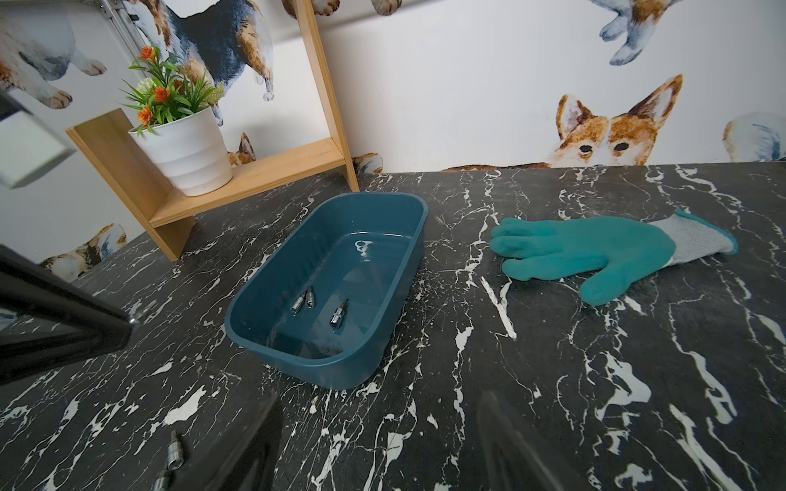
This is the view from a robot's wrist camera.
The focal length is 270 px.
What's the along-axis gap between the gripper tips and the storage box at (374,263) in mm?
approximately 270 mm
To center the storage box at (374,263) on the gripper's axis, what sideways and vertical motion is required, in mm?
left: 13 mm, down: 99 mm
